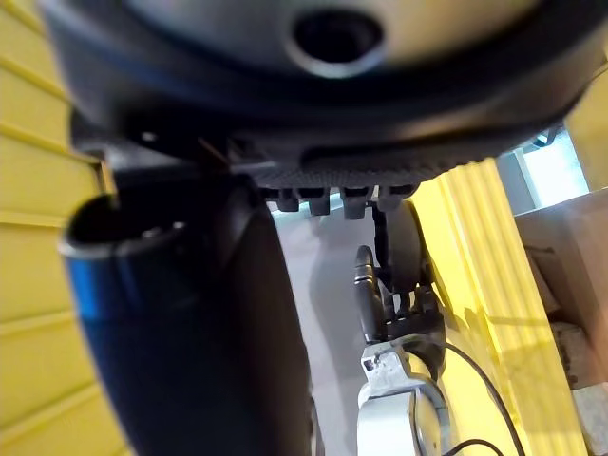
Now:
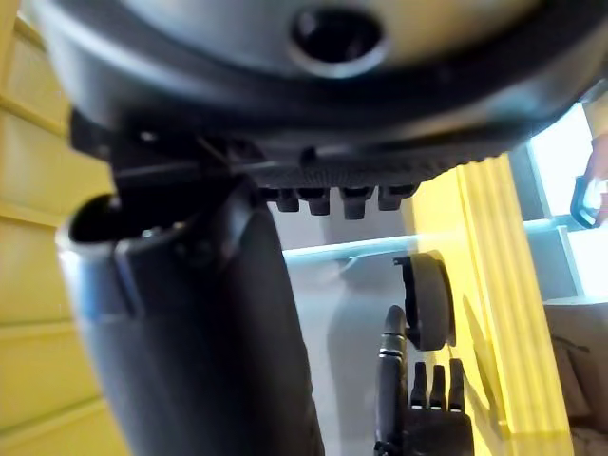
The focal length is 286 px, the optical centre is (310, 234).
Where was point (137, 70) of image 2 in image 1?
moved
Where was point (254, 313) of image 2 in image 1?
on the gripper
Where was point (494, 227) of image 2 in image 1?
hidden
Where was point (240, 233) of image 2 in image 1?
on the gripper
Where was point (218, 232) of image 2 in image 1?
on the gripper
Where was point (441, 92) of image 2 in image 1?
on the gripper
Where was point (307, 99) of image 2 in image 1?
on the gripper
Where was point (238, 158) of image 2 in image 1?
on the gripper
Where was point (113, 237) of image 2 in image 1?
on the gripper
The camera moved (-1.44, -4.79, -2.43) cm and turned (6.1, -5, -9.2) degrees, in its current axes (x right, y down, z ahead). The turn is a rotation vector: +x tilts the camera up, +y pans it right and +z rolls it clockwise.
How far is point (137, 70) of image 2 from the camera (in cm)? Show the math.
In image 1: it moved, so can't triangulate
Depth: about 4.5 cm
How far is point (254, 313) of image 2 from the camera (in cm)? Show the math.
In image 1: it moves with the camera, so can't triangulate
Depth: about 5.8 cm
